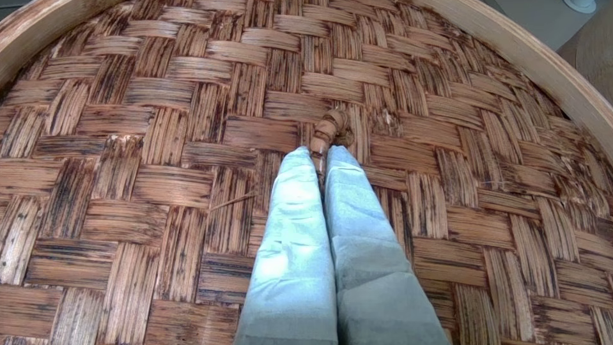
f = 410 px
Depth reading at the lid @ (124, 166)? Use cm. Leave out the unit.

13.9

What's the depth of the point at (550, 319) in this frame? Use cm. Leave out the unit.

13.8

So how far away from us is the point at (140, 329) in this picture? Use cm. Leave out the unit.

11.5

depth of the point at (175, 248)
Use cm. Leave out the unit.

12.9

